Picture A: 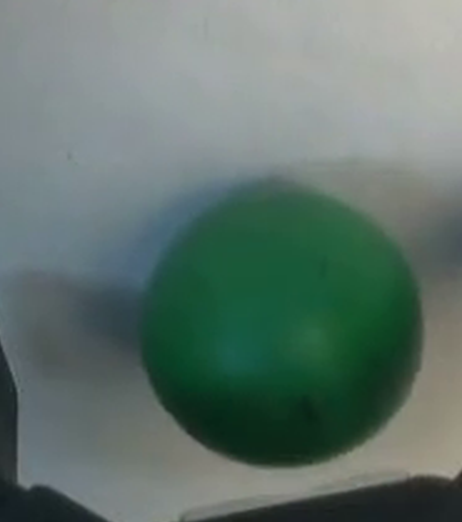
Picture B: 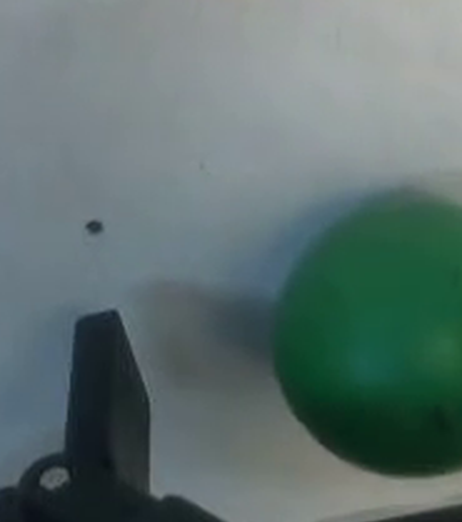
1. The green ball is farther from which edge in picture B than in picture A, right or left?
Left
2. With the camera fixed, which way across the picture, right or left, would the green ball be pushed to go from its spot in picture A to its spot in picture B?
Right
